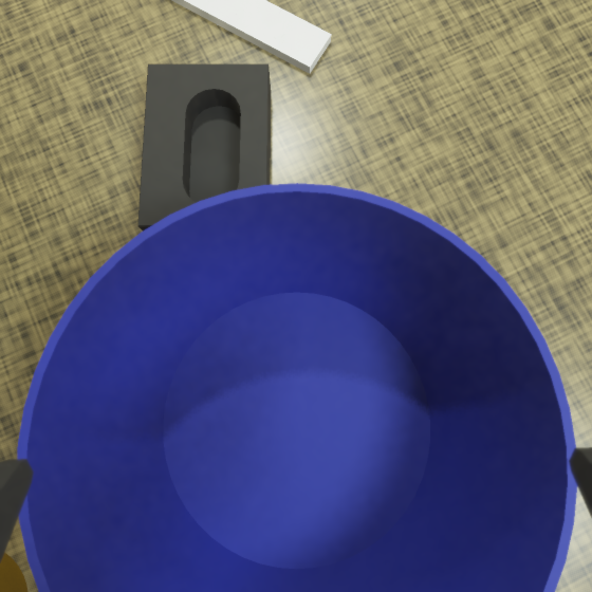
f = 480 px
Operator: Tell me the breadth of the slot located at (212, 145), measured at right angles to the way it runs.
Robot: 1.2 in.
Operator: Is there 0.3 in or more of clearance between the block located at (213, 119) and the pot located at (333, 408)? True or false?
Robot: True.
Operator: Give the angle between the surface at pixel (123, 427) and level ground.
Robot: 71°.
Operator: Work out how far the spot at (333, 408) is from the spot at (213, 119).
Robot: 6.8 in.
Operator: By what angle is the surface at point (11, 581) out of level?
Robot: 82°.
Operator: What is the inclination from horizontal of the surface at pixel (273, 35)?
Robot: 0°.
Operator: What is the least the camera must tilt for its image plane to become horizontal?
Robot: 10°.
